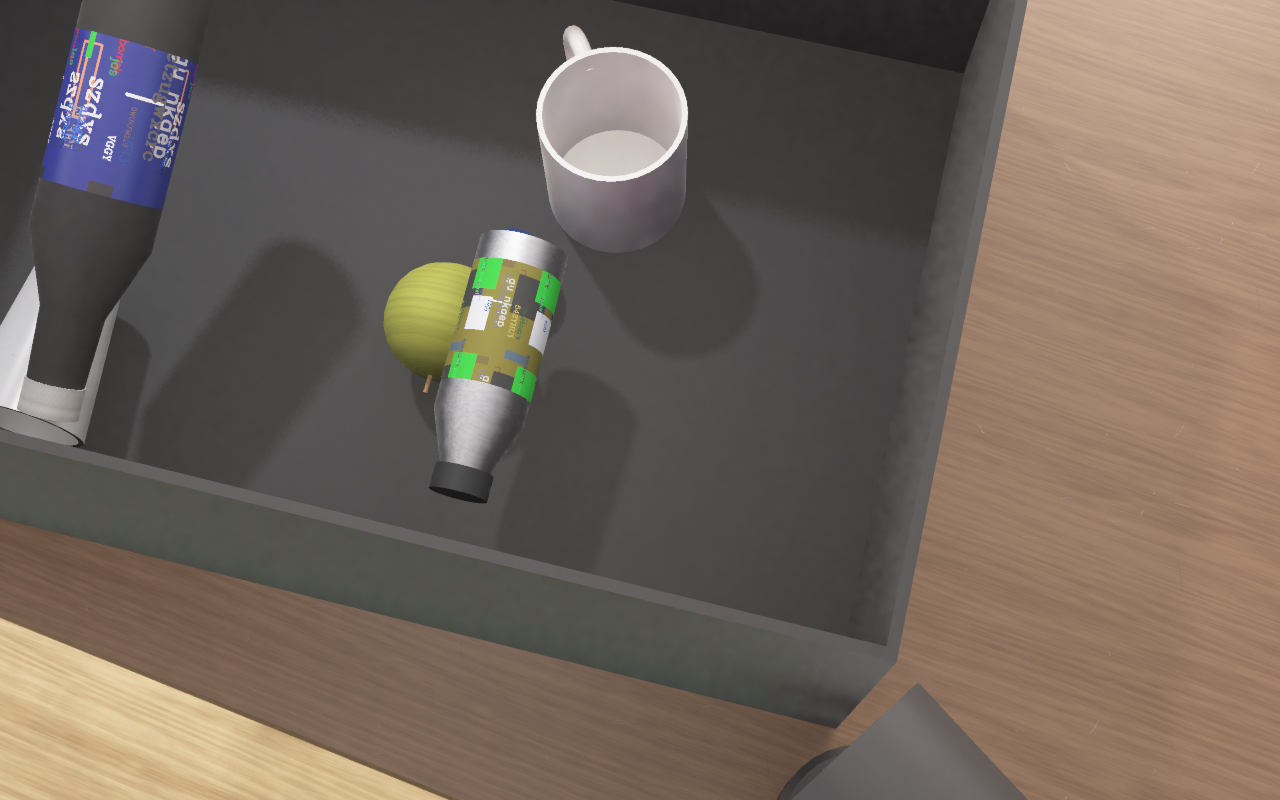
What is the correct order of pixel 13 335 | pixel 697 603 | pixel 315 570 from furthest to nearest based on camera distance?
pixel 13 335
pixel 315 570
pixel 697 603

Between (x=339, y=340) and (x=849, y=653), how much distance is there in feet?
1.288

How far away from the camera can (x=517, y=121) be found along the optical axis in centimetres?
90.0

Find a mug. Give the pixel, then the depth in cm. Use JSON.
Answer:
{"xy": [613, 136], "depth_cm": 89.1}

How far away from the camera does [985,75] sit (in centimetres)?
74.2

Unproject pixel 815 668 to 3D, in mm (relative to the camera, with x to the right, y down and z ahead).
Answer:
(73, 112, 635)

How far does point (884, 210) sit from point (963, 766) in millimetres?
529

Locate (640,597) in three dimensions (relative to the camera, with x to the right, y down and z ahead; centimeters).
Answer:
(0.0, 7.7, 58.8)

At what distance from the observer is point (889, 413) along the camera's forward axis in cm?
83.8

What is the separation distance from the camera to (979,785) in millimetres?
391

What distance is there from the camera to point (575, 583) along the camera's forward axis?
1.938 feet

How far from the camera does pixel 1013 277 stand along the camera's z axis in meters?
0.866

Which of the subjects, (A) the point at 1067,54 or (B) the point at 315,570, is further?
(A) the point at 1067,54

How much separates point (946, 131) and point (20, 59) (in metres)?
0.559

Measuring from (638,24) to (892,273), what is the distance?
0.721 feet

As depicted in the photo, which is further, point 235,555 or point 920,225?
point 920,225

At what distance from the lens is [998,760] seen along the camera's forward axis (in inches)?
30.70

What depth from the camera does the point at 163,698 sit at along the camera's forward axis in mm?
1718
